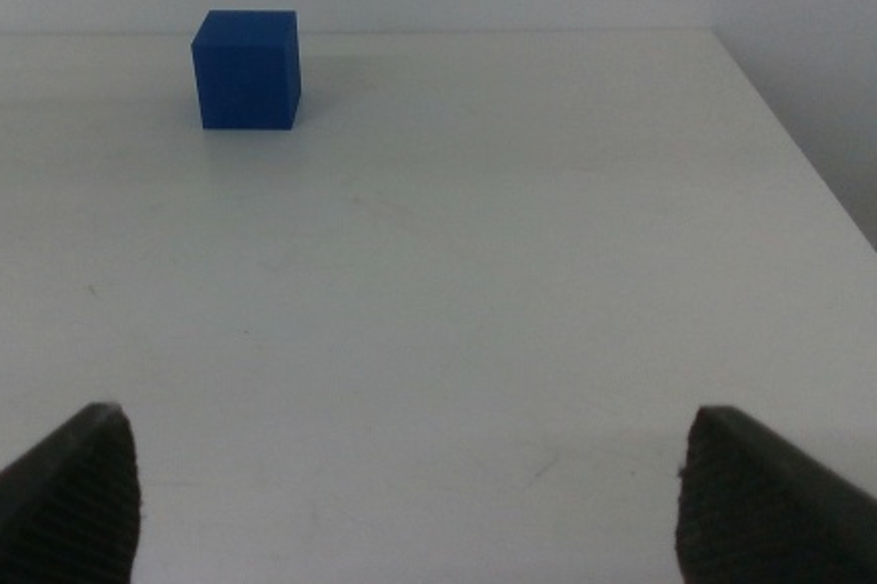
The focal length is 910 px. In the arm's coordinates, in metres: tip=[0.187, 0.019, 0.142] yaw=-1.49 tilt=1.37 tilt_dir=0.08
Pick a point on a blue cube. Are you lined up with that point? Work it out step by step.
Blue cube: pixel (247, 69)
Spot straight below the gripper: below the image
Offset right in the image ≈ -0.072 m
Offset up in the image ≈ 0.382 m
Image right, in the arm's axes = (cos(yaw), sin(yaw)) = (cos(-1.49), sin(-1.49)) = (0.081, -0.997)
Image up, in the arm's axes = (-sin(yaw), cos(yaw)) = (0.997, 0.081)
Move = offset right * image right + offset up * image up = -0.072 * (0.081, -0.997) + 0.382 * (0.997, 0.081) = (0.375, 0.103) m
Goal = tip + move = (0.187, 0.019) + (0.375, 0.103) = (0.562, 0.122) m
Distance to move = sqrt(0.375^2 + 0.103^2) = 0.389 m
Lined up (within 0.02 m)? 0.389 >= 0.02, so no
